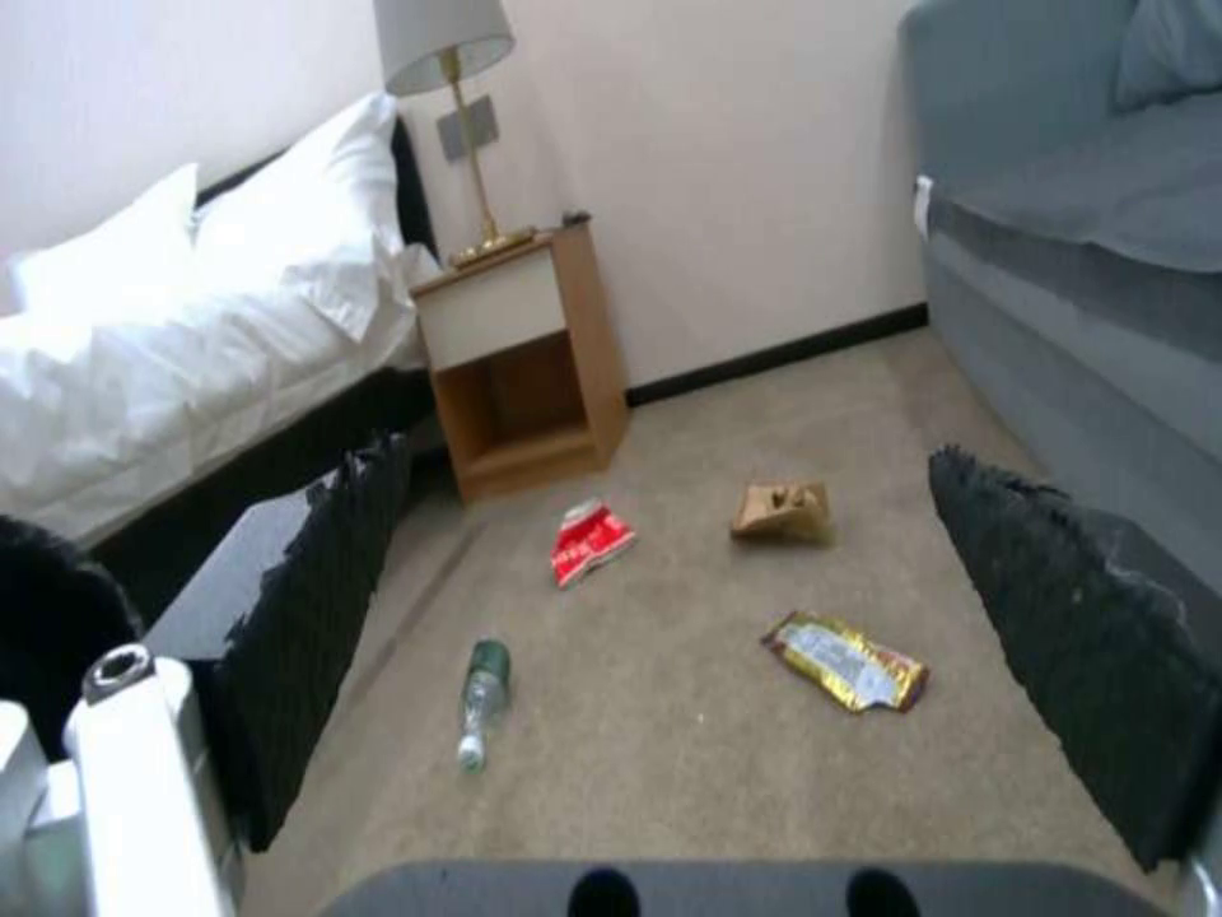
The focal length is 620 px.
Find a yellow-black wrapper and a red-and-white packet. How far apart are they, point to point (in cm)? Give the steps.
Yellow-black wrapper: at (847, 657), depth ~ 69.8 cm
Red-and-white packet: at (588, 541), depth ~ 115.3 cm
Offset in the image plane ~ 31.6 cm
Depth offset = 115.3 - 69.8 = 45.5 cm
Straight-line distance = sqrt(offset in the image plane**2 + depth offset**2) = sqrt(31.6**2 + 45.5**2) = 55.4 cm
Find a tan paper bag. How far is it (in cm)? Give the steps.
Pixel: (782, 510)
Edges: (736, 513), (829, 513)
Size in pixels = 829 - 736 = 93 px
Actual size ~ 14.6 cm
Distance from the camera = focal length * actual size / size in pixels = 620 * 14.6 / 93 = 97.3 cm
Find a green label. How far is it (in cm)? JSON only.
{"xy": [490, 657], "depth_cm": 86.8}
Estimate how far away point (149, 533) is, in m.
0.919
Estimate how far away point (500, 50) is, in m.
1.512
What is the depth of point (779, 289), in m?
1.694
